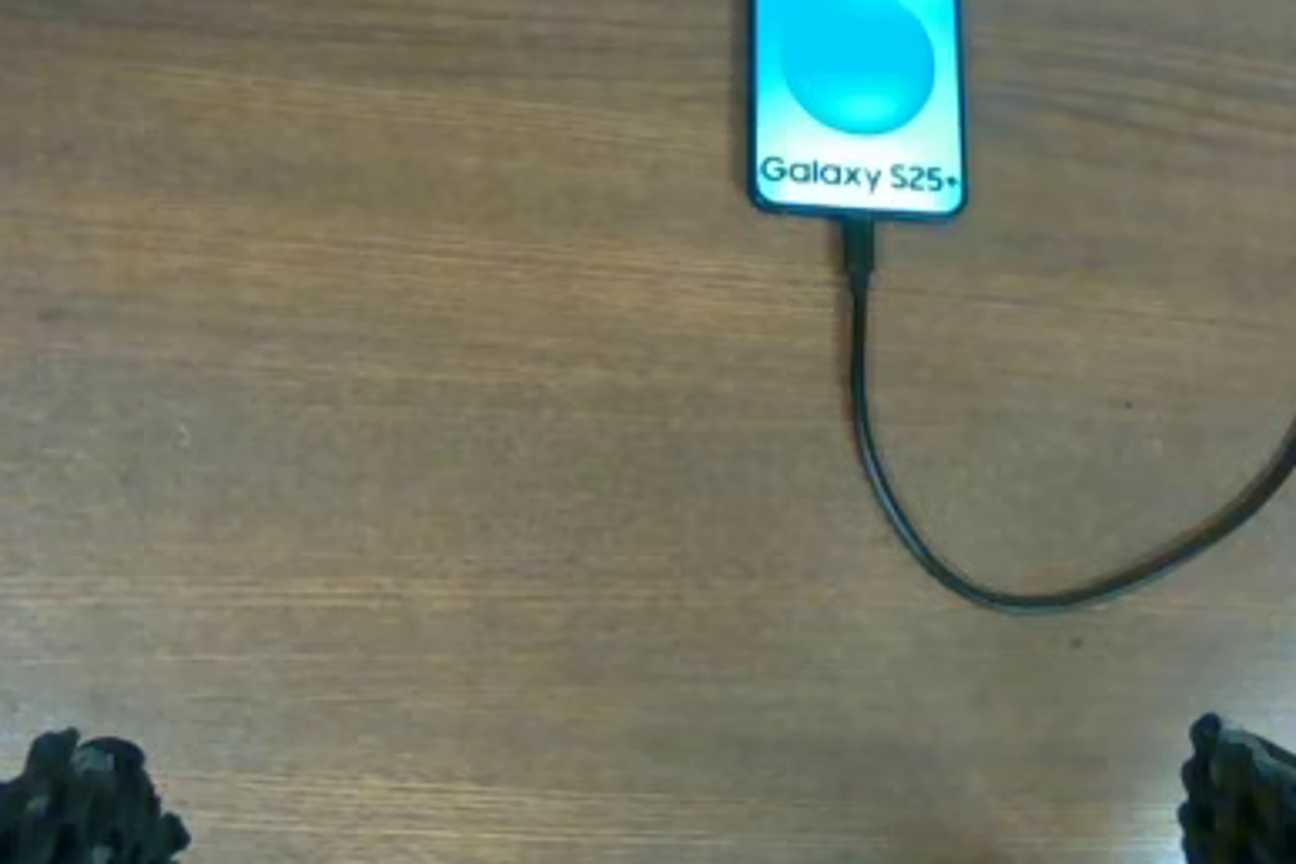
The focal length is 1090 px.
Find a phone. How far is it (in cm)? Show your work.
Pixel: (862, 152)
Opposite edges: (755, 13), (959, 13)
Span in pixels = 959 - 755 = 204 px
Actual span ~ 7.3 cm
Depth = focal length * actual span / span in pixels = 1090 * 7.3 / 204 = 39.0 cm
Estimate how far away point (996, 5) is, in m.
0.40
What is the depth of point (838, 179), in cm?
36.7
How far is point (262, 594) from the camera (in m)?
0.32
